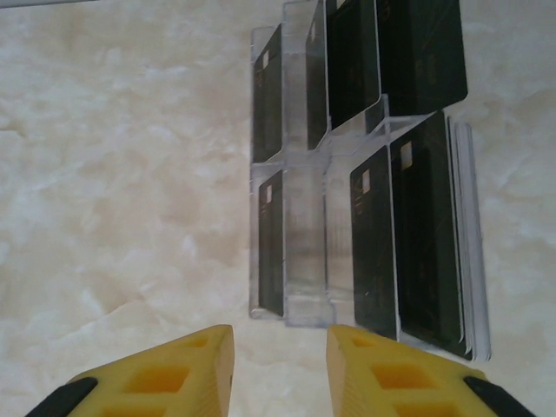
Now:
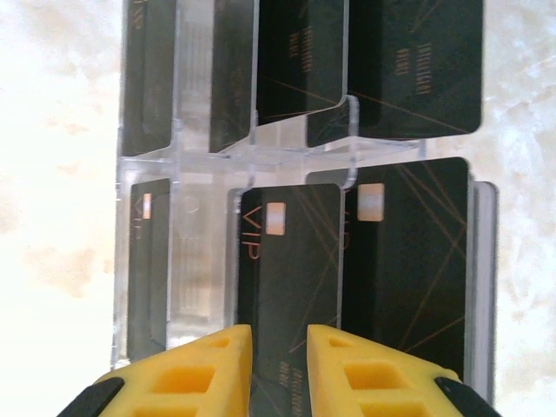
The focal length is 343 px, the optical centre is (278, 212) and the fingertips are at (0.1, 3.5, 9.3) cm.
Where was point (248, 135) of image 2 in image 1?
[326, 131]
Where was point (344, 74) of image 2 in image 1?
[379, 81]
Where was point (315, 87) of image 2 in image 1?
[366, 95]
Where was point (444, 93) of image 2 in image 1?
[444, 81]
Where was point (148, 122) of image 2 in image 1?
[267, 143]
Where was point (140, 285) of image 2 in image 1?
[266, 256]
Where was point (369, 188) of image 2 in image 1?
[405, 147]
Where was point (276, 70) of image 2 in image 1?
[343, 93]
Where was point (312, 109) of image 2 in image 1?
[363, 108]
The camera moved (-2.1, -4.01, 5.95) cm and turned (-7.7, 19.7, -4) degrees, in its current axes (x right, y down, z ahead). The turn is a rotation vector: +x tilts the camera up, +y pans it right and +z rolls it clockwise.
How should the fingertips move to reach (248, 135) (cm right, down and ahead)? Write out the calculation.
Same point in image 1: (326, 131)
Lens distortion: small
Without the rotation = (326, 131) rotated by (7.7, -19.7, 4) degrees = (214, 79)
Shift in y = 79 − 135 = -56 px
Pixels from centre = 79 − 212 = -133 px
Depth = (focal length × move down − pixels from centre × move ahead) ÷ shift = (343 × (-4.01) − (-133) × 5.95) ÷ (-56) = (-1375.43 − (-791.35)) ÷ (-56) = -584.08 ÷ (-56) = 10.4 cm
Right of the camera = (x − centre x) × depth ÷ focal length = (248 − 278) × 10.4 ÷ 343 = -0.9 cm
Down from the camera = (y − centre y) × depth ÷ focal length = (135 − 212) × 10.4 ÷ 343 = -2.3 cm
From the fingertips = (right, down, depth) − fingertips = (-0.9, -2.3, 10.4) − (0.1, 3.5, 9.3) = (-1.0, -5.8, 1.1) cm
Between the fingers? no
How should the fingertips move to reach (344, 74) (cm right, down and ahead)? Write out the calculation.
Same point in image 1: (379, 81)
Lens distortion: small
Without the rotation = (379, 81) rotated by (7.7, -19.7, 4) degrees = (271, 36)
Shift in x = 271 − 344 = -73 px
Pixels from centre = 271 − 278 = -7 px
Depth = (focal length × move right − pixels from centre × move ahead) ÷ shift = (343 × (-2.1) − (-7) × 5.95) ÷ (-73) = (-720.3 − (-41.65)) ÷ (-73) = -678.65 ÷ (-73) = 9.3 cm
Right of the camera = (x − centre x) × depth ÷ focal length = (344 − 278) × 9.3 ÷ 343 = 1.8 cm
Down from the camera = (y − centre y) × depth ÷ focal length = (74 − 212) × 9.3 ÷ 343 = -3.7 cm
From the fingertips = (right, down, depth) − fingertips = (1.8, -3.7, 9.3) − (0.1, 3.5, 9.3) = (1.7, -7.2, 0.0) cm
Between the fingers? no
